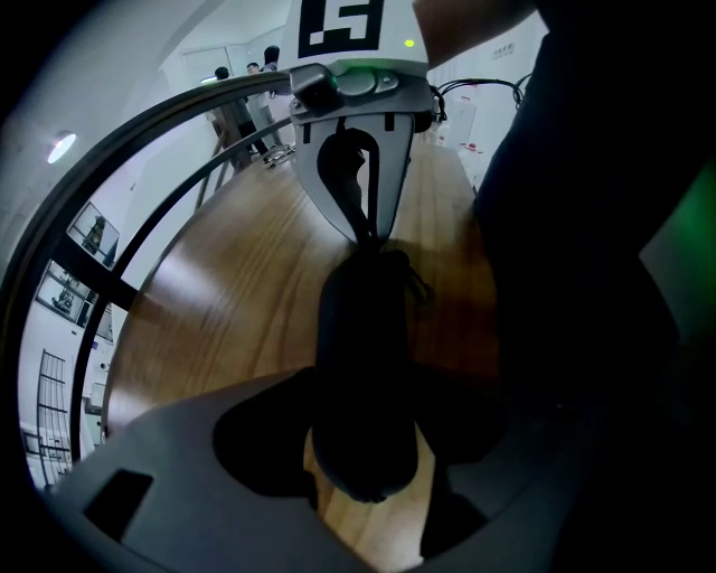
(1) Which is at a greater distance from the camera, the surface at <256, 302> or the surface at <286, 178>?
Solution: the surface at <286, 178>
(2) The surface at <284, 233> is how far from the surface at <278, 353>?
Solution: around 15.7 centimeters
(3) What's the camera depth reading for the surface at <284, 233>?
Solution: around 21.6 centimeters
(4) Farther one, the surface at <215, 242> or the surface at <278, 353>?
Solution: the surface at <215, 242>
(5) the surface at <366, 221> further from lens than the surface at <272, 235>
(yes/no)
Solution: no
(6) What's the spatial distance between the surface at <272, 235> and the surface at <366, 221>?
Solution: around 15.4 centimeters
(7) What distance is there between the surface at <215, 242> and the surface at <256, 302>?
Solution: around 16.6 centimeters
